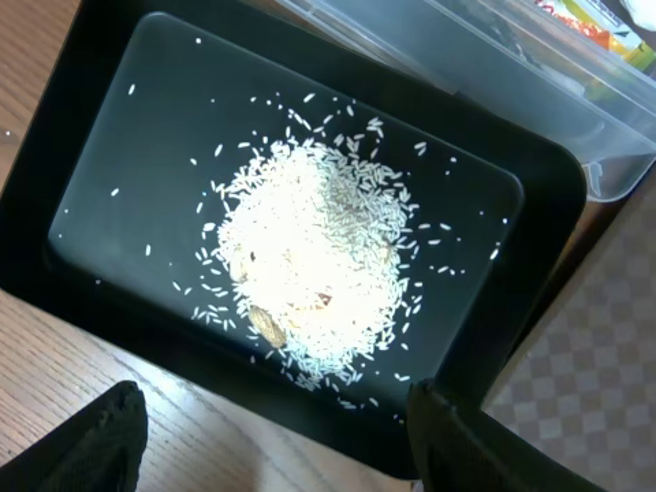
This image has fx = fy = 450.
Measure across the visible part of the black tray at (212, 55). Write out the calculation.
Physical size ~ 27.4 cm
Edges: (38, 108), (520, 332)
Size in pixels = sqrt((520 - 38)**2 + (332 - 108)**2) = 532 px
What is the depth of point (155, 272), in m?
0.267
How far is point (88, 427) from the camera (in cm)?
7.1
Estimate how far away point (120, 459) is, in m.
0.083
